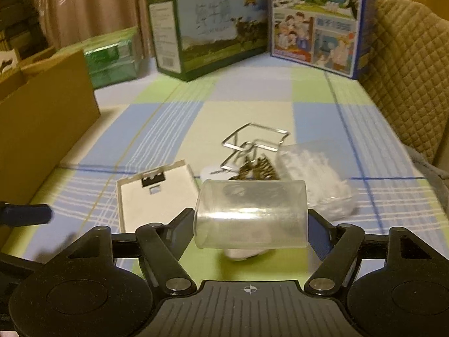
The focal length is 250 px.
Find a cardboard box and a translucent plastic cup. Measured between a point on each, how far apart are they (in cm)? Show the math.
Cardboard box: at (207, 24), depth ≈ 44.2 cm
Translucent plastic cup: at (236, 214), depth ≈ 13.1 cm
Offset across the image ≈ 30.6 cm
Depth offset = 44.2 - 13.1 = 31.1 cm
Total distance = sqrt(offset across the image^2 + depth offset^2) = sqrt(30.6^2 + 31.1^2) = 43.6 cm
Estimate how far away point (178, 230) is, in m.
0.108
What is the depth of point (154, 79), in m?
0.496
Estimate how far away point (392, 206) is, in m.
0.223
